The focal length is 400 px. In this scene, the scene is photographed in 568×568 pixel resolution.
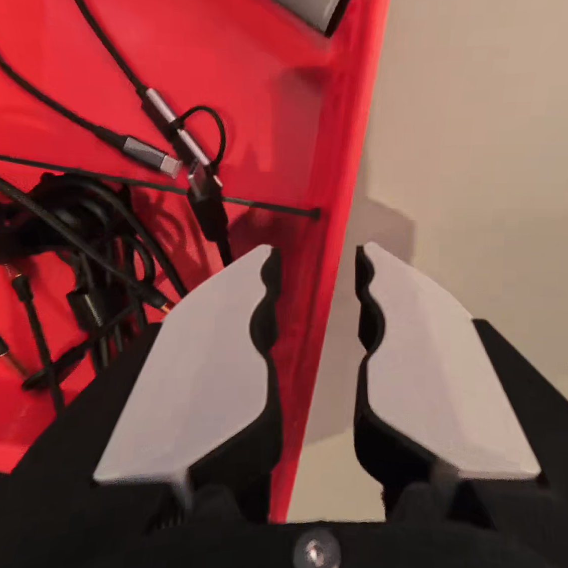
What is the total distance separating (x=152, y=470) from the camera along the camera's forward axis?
67 mm

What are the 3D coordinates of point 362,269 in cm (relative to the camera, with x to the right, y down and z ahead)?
(2.5, -0.5, 12.1)

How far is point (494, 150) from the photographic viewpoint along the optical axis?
0.20m

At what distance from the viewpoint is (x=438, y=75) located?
0.659 ft

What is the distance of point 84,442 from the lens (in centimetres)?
7.2

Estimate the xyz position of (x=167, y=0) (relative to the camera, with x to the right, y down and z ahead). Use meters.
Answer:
(-0.056, -0.142, 0.204)

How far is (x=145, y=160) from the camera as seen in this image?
215 mm

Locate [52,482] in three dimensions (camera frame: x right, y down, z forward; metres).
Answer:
(-0.035, 0.030, 0.067)

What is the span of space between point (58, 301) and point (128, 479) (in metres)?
0.20

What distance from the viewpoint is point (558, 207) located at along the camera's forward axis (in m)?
0.21

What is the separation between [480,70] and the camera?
19.8 centimetres

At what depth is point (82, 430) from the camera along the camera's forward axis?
0.244 feet

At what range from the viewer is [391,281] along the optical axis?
0.348 ft
